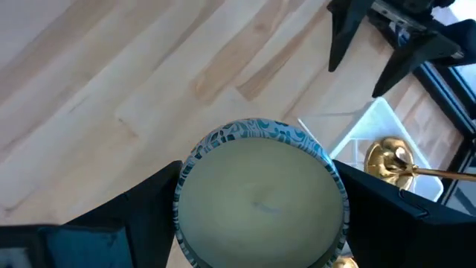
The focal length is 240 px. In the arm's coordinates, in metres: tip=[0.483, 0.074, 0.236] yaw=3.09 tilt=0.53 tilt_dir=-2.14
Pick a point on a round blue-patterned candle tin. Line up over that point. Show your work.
Round blue-patterned candle tin: at (259, 197)
Spot straight below the gripper: (259, 175)
Gap right in the picture ≈ -0.010 m
Gap up in the picture ≈ -0.006 m
Picture right, in the arm's axes = (cos(yaw), sin(yaw)) = (cos(3.09), sin(3.09)) = (-0.999, 0.052)
Picture up, in the arm's axes = (-sin(yaw), cos(yaw)) = (-0.052, -0.999)
Move = gap right · picture right + gap up · picture up = -0.010 · (-0.999, 0.052) + (-0.006) · (-0.052, -0.999) = (0.010, 0.005) m
Goal = tip + move = (0.483, 0.074) + (0.010, 0.005) = (0.493, 0.079) m
Length of the move = √(0.010² + 0.005²) = 0.011 m
Lined up before the move (within 0.02 m)? 0.011 < 0.02, so yes
